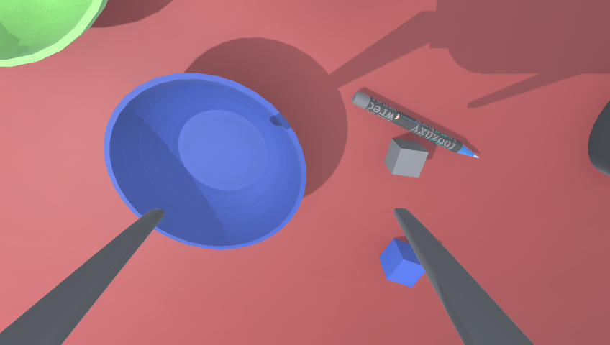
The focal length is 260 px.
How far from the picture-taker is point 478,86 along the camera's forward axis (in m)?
0.173

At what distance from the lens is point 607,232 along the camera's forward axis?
0.767 feet

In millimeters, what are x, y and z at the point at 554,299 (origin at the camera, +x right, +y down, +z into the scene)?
(260, 132, 275)

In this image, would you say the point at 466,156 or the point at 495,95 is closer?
the point at 495,95

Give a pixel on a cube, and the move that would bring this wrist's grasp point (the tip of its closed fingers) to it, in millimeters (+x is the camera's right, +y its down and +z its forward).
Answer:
[401,263], offset (88, 55, 94)

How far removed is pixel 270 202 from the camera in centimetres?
19.0

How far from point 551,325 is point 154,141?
1.440 ft

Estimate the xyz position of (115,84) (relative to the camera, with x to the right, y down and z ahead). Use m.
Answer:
(-0.120, -0.056, 0.168)

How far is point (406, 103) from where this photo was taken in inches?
6.97

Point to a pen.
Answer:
(410,123)

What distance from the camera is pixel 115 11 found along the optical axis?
5.88 inches

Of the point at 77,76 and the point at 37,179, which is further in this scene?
the point at 37,179

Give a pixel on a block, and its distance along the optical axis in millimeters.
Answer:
(406,157), 174 millimeters

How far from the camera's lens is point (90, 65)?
0.162 meters

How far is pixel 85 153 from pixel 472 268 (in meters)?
0.339

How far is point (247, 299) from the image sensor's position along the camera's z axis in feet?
0.871

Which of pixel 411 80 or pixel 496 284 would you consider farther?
pixel 496 284

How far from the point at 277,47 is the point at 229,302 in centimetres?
24.2

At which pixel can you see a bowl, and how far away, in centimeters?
(205, 160), 18.9 centimeters

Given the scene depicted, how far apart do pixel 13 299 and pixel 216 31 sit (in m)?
0.328

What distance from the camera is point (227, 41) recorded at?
0.517 ft
